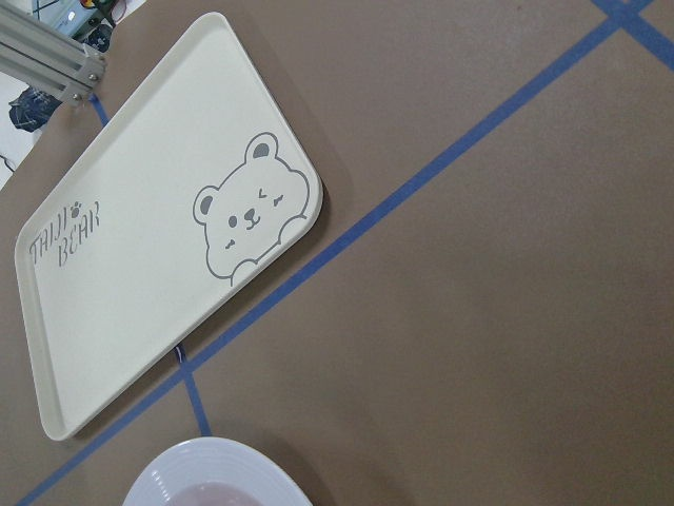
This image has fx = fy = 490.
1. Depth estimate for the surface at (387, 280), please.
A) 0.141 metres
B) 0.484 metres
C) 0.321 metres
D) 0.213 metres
C) 0.321 metres
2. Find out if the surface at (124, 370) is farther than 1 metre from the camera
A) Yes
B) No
B) No
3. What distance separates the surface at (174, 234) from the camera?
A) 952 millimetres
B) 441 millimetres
B) 441 millimetres
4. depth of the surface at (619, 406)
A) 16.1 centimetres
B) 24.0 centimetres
B) 24.0 centimetres
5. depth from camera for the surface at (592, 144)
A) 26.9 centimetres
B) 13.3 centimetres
A) 26.9 centimetres
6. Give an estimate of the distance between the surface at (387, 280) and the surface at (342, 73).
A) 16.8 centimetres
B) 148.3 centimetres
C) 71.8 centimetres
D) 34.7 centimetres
A) 16.8 centimetres
